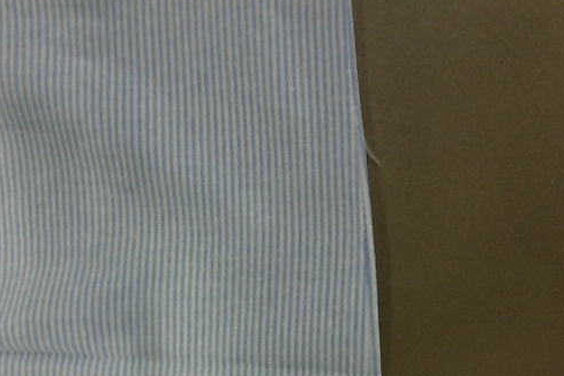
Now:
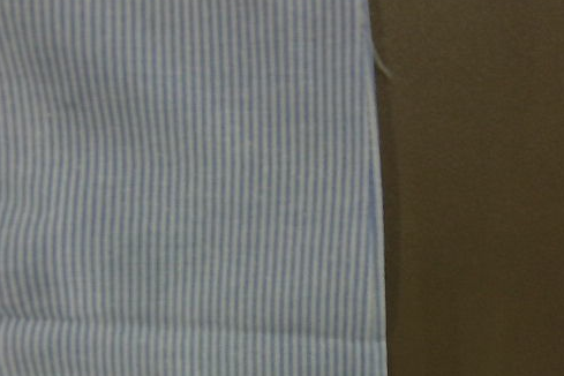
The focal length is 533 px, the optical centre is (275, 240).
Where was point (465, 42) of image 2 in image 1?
[439, 136]
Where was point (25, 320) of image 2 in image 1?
[90, 357]
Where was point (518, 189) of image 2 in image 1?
[485, 252]
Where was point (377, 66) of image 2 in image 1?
[369, 157]
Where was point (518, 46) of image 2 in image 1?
[481, 139]
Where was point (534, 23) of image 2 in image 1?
[494, 121]
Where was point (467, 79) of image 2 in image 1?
[441, 165]
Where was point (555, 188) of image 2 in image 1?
[515, 251]
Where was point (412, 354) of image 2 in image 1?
out of view
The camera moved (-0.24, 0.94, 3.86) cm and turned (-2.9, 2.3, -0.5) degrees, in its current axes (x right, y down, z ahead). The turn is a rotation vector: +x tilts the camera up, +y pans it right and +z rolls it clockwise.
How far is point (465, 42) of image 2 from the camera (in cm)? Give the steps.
Match in image 1: (439, 136)
Lens distortion: small
With the camera's turn undone = (439, 136) rotated by (2.9, -2.3, 0.5) degrees = (419, 110)
Parallax in y = 110 - 42 = 68 px
Pixels from centre = 110 - 240 = -130 px
Depth = (focal length × move down - pixels from centre × move ahead) / parallax = (533 × 0.94 - (-130) × 3.86) / 68 = (501.02 - (-501.8)) / 68 = 1002.82 / 68 = 14.7 cm
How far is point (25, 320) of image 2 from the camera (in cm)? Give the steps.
Match in image 1: (90, 357)
Lens distortion: small
With the camera's turn undone = (90, 357) rotated by (2.9, -2.3, 0.5) degrees = (67, 329)
Parallax in x = 67 - 25 = 42 px
Pixels from centre = 67 - 275 = -208 px
Depth = (focal length × move right - pixels from centre × move ahead) / parallax = (533 × (-0.24) - (-208) × 3.86) / 42 = (-127.92 - (-802.88)) / 42 = 674.96 / 42 = 16.1 cm
